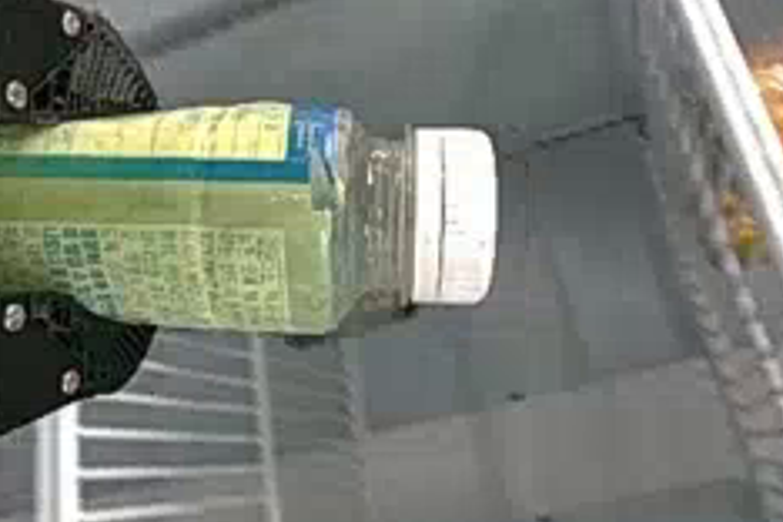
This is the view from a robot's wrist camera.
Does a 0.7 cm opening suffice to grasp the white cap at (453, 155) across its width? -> No
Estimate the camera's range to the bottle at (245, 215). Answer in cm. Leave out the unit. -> 14.6
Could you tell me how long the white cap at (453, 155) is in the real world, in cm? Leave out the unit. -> 3.8
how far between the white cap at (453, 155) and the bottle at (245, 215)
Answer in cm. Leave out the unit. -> 4.7
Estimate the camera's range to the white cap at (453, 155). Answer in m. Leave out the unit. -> 0.161
